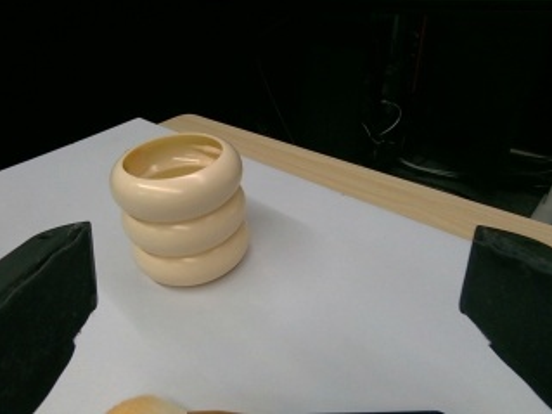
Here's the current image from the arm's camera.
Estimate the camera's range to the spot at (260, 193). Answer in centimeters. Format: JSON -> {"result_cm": 41.7}
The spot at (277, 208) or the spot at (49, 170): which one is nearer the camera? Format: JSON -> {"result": "spot at (277, 208)"}
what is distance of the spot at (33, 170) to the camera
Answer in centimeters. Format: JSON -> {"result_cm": 48.8}
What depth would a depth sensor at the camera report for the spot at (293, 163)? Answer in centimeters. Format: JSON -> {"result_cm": 51.5}
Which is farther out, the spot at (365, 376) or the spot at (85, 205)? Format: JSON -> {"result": "spot at (85, 205)"}
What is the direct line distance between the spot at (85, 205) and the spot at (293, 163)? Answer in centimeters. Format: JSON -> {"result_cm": 26.8}
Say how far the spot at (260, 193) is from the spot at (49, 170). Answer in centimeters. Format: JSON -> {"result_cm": 30.2}
